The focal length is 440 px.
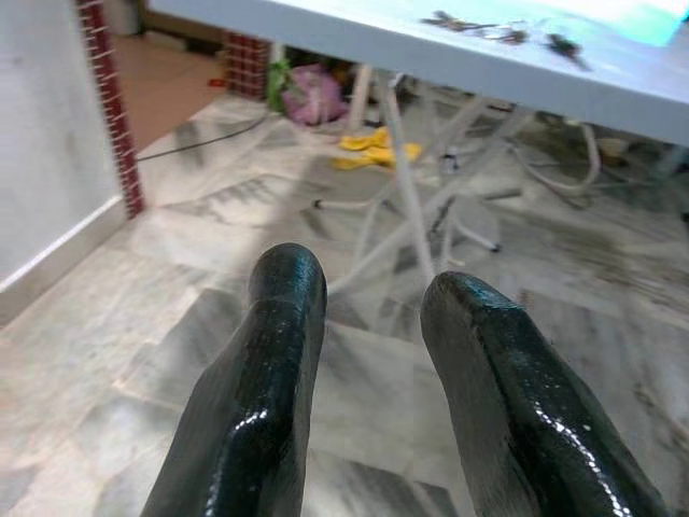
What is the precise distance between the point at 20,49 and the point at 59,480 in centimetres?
80.7

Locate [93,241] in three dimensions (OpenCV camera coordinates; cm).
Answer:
(-66.4, -4.4, 113.3)

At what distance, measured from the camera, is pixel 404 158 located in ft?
2.550

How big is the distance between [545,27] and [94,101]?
3.186ft

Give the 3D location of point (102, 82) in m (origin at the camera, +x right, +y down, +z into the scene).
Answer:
(-0.566, -0.406, 1.001)

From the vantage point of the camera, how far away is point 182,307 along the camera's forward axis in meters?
1.054

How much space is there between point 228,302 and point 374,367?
0.392m

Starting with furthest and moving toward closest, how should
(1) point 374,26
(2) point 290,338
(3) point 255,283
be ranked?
(1) point 374,26, (3) point 255,283, (2) point 290,338

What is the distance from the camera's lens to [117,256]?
113.9 centimetres

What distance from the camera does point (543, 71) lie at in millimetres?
441

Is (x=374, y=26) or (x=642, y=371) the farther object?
(x=642, y=371)

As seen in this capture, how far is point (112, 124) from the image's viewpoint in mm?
1066

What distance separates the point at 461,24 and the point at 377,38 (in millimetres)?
123

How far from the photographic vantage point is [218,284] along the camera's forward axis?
1.124 m

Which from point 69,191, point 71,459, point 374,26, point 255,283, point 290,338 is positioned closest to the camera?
point 290,338

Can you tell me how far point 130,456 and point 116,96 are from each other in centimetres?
80.7

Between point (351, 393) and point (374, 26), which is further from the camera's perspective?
point (351, 393)

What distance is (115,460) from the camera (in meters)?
0.799

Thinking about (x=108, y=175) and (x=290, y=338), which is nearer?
(x=290, y=338)

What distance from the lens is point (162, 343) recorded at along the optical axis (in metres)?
0.978

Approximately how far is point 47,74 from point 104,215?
36.6 cm

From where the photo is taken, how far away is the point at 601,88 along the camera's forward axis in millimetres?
438

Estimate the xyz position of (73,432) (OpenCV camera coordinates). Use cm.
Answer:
(-51.8, 32.7, 82.2)
